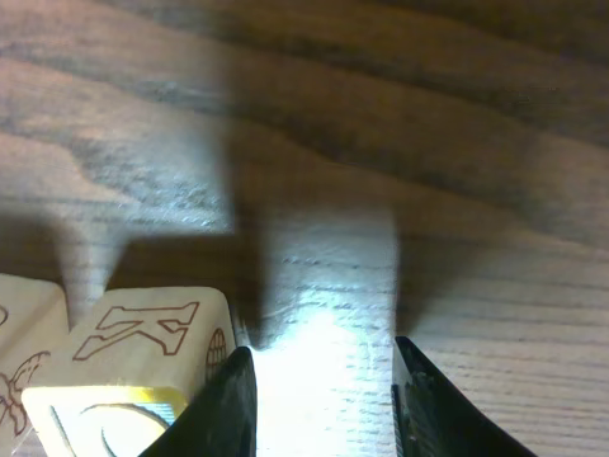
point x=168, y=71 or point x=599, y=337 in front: point x=168, y=71
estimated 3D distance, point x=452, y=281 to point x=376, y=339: 23 mm
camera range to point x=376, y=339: 101 mm
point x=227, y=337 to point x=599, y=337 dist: 89 mm
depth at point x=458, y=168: 82 mm
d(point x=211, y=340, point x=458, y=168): 62 mm
